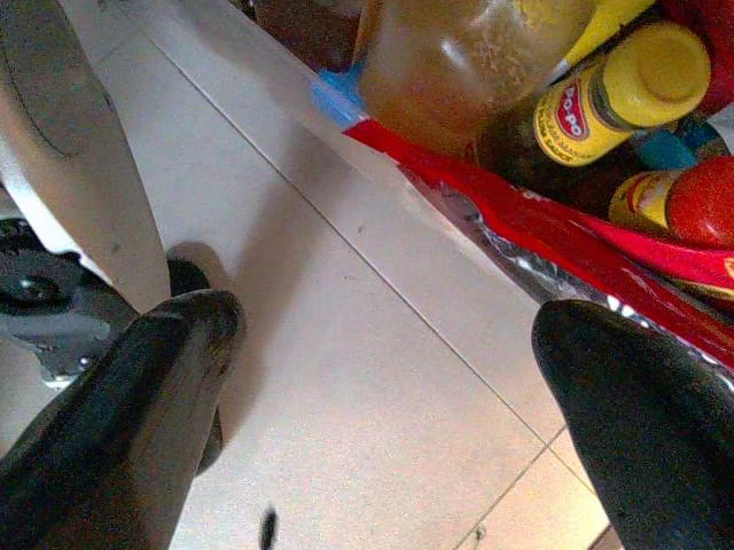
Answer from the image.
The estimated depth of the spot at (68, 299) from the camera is 8.1 inches.
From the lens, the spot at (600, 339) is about 3.1 inches away.
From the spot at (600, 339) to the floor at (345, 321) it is 19.4 inches.
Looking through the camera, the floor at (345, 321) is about 22.2 inches away.
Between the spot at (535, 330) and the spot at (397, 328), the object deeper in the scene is the spot at (397, 328).
